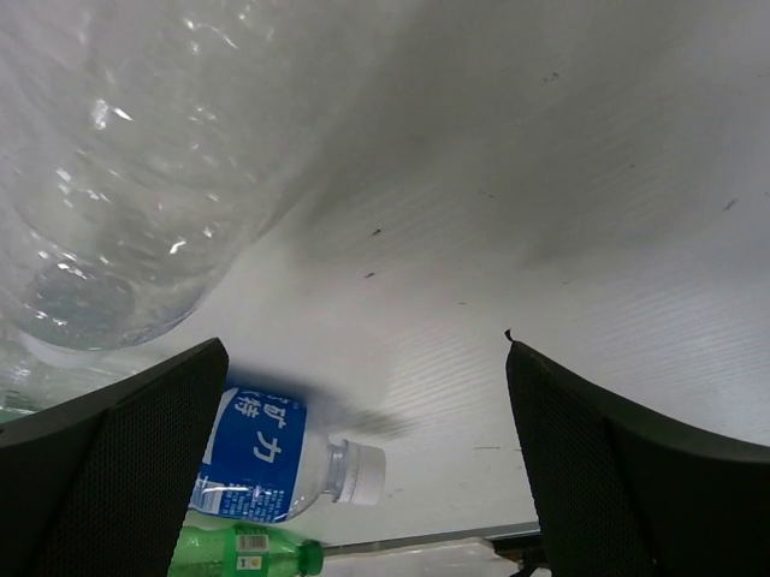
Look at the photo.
Gripper yanks the green plastic bottle at x=241, y=553 sideways, camera view: which way does it go, right or left?

Right.

Suppose the blue label at x=271, y=457 and the green plastic bottle at x=241, y=553 traded spots. Would the blue label at x=271, y=457 then be nearer the camera than the green plastic bottle at x=241, y=553?

No.

Which direction in the camera image, right or left, would you advise sending the gripper so it ends up farther from the green plastic bottle at x=241, y=553?

Right.

